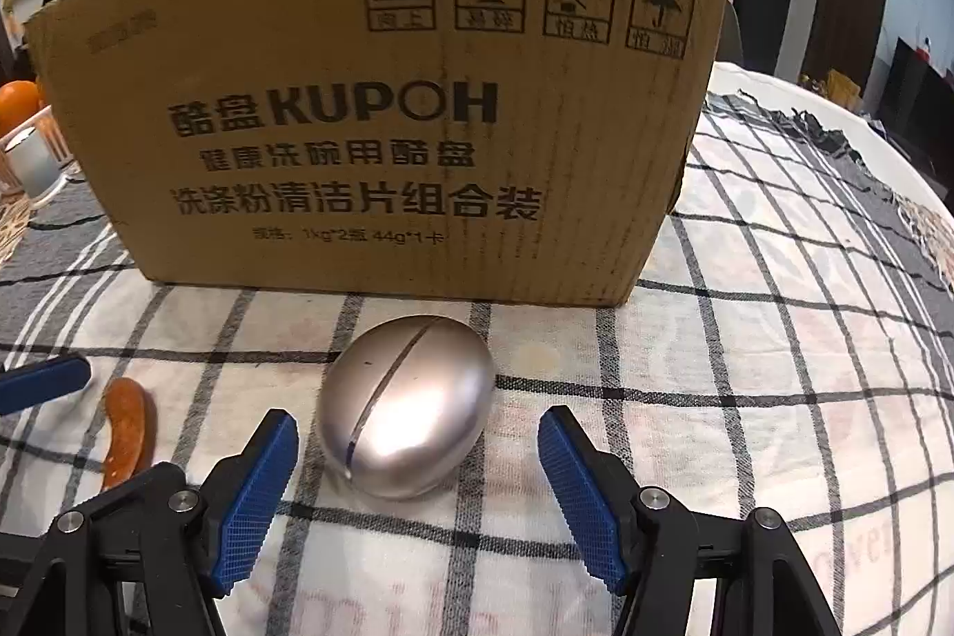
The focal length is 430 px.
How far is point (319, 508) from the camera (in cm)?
12.2
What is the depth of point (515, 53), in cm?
9.0
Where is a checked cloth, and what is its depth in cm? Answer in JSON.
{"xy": [779, 359], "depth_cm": 14.0}
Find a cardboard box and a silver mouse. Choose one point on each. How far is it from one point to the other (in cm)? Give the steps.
Cardboard box: at (438, 81), depth ~ 9.9 cm
Silver mouse: at (403, 402), depth ~ 11.5 cm
Difference in the image plane ~ 8.5 cm
Depth difference = 11.5 - 9.9 = 1.6 cm
Distance = sqrt(difference in the image plane**2 + depth difference**2) = sqrt(8.5**2 + 1.6**2) = 8.6 cm
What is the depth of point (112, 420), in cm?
13.3
